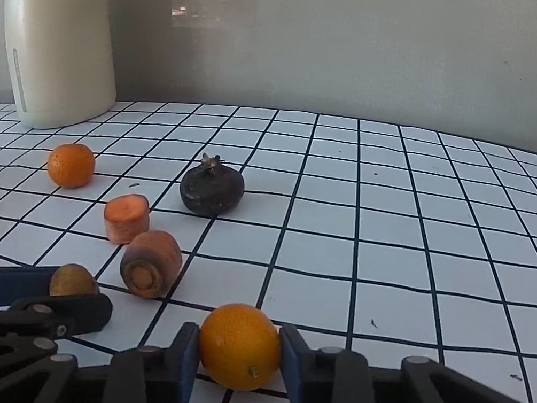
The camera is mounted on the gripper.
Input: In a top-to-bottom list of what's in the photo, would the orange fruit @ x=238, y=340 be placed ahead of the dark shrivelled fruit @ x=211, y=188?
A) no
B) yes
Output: A)
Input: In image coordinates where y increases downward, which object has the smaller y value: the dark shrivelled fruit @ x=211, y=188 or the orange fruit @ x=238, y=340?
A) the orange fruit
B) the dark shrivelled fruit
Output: B)
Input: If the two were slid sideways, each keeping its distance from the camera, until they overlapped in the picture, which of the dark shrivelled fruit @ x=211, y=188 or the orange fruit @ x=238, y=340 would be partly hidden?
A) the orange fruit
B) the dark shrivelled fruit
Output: B)
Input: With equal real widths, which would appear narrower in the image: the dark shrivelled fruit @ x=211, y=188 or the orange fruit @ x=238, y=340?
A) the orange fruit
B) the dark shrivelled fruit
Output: B)
